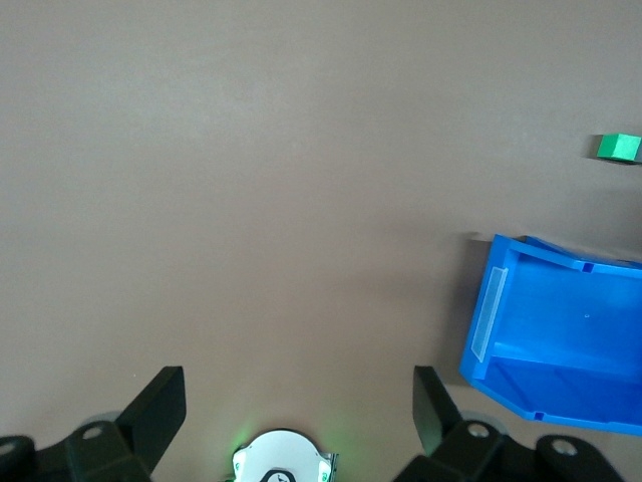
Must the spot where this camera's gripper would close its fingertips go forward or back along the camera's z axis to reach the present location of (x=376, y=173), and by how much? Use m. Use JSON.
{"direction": "forward", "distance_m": 0.462}

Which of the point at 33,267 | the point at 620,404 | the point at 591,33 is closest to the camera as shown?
the point at 591,33

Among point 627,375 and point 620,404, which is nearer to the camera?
point 620,404

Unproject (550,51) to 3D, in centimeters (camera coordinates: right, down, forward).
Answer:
(33.9, -29.0, 57.7)

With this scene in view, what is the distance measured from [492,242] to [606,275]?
0.691 ft

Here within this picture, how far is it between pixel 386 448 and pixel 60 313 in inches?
25.93

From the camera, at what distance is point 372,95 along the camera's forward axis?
0.60m

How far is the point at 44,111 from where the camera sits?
618mm

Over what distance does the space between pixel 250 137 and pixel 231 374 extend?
0.43 metres

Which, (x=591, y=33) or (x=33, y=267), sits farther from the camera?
(x=33, y=267)

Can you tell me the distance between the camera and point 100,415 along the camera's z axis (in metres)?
0.75

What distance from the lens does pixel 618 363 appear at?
696mm

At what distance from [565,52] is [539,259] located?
0.32m

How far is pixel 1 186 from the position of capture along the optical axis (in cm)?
64.8

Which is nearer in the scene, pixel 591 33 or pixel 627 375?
pixel 591 33

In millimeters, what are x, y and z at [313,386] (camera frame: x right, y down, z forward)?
(-19, 260, 719)

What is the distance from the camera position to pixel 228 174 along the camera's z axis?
2.078 feet

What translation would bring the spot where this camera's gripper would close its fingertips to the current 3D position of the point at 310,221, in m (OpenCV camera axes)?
(-0.012, -0.102, 0.483)

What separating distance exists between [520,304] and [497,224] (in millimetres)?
154

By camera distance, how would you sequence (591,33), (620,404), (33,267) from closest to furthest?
(591,33), (620,404), (33,267)

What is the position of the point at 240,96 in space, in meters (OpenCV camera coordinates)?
(-0.131, -0.232, 0.605)

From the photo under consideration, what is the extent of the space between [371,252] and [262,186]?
212 millimetres

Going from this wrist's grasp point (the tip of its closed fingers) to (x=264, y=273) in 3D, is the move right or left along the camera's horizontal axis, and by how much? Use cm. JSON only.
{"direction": "left", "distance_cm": 9.2}

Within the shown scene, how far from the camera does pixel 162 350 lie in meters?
0.71

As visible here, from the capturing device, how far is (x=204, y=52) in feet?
1.94

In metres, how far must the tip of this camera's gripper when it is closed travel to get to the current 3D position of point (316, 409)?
0.62

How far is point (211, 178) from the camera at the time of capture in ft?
2.08
